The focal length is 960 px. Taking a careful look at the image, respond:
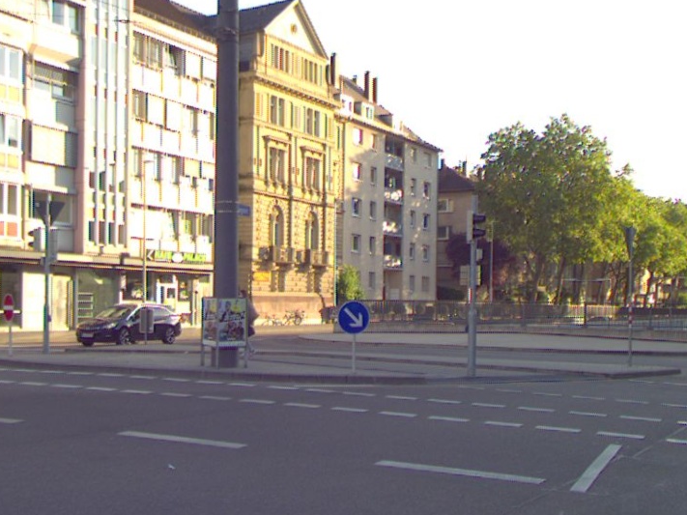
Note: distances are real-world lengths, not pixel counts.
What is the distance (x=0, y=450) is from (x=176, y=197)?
46.3 meters

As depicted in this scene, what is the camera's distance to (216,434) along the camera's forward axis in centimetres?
988

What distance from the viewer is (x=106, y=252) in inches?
1869

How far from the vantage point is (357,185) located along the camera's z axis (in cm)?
7836

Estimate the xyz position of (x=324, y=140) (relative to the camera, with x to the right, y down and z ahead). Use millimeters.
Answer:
(-1540, -8187, 70595)

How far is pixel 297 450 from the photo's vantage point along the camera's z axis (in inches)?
356

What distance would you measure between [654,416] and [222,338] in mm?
7603

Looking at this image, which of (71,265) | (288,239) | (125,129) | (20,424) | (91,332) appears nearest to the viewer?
(20,424)

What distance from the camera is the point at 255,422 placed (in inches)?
426

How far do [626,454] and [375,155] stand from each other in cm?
7218

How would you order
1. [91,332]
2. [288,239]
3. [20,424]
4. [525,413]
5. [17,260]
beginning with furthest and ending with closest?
[288,239]
[17,260]
[91,332]
[525,413]
[20,424]

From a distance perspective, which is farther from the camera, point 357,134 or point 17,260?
point 357,134

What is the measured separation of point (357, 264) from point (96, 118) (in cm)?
3399

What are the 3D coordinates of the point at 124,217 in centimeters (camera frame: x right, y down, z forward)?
(-1154, -204, 4951)

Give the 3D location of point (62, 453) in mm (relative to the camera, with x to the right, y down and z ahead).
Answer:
(-2592, 1732, 8522)

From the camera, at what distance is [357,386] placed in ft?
51.9

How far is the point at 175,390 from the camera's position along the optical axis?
46.3ft

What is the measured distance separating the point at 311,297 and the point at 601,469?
5931cm

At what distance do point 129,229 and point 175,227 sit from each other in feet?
16.1

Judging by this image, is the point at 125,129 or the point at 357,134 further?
the point at 357,134

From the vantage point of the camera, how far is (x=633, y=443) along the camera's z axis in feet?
34.9

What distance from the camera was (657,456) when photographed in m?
9.71

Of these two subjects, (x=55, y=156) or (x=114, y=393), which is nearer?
(x=114, y=393)
